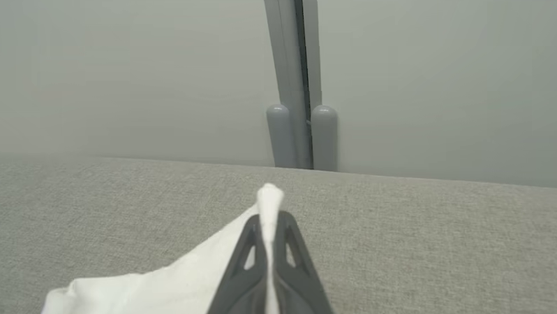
Between the point at (x=505, y=21) and the point at (x=329, y=50), which is at greater depth?

The point at (x=329, y=50)

What's the straight distance from the point at (x=299, y=192) over to the point at (x=505, y=21)?

Approx. 337 millimeters

How far is the point at (x=102, y=181) away from the point at (x=6, y=68)?

Approx. 564 millimeters

How far back from the lens is the point at (x=102, y=181)?

Approx. 280 millimeters

How far from the camera would you say the point at (x=428, y=259) is?

Approx. 177 millimeters

Report the point-to-point distance between the point at (x=329, y=50) and the point at (x=370, y=189).

Approx. 293 millimeters

nearer the camera? the point at (x=6, y=68) or the point at (x=370, y=189)

The point at (x=370, y=189)

Is the point at (x=299, y=192) at less than 560 millimeters from the camera?

Yes

